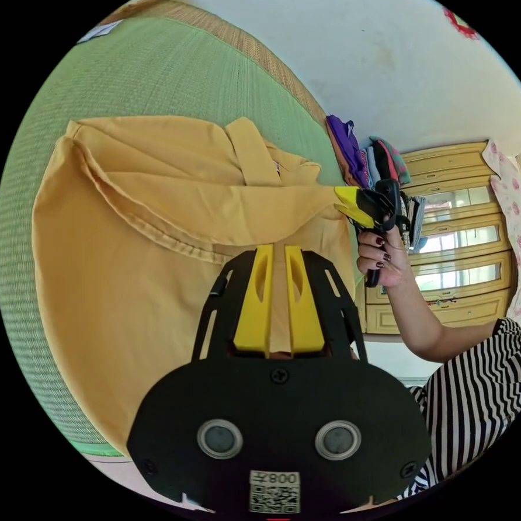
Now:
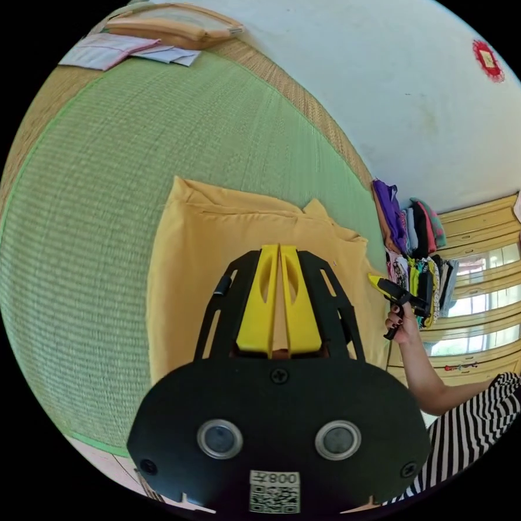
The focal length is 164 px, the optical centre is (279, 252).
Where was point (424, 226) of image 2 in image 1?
[386, 164]
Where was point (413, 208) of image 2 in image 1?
[373, 146]
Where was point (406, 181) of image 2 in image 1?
[362, 117]
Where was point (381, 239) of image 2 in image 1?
[338, 173]
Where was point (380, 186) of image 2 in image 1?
[335, 122]
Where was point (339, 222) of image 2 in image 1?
[282, 146]
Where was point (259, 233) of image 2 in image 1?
[162, 151]
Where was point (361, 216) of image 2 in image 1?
[313, 147]
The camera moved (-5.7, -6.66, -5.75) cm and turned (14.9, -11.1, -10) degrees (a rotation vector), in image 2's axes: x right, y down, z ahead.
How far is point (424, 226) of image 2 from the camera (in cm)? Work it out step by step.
Same point in image 1: (386, 164)
Lens distortion: too large to triangulate
Depth by eye ≈ 120.3 cm
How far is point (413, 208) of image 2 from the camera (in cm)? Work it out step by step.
Same point in image 1: (373, 146)
Lens distortion: too large to triangulate
Depth by eye ≈ 132.2 cm
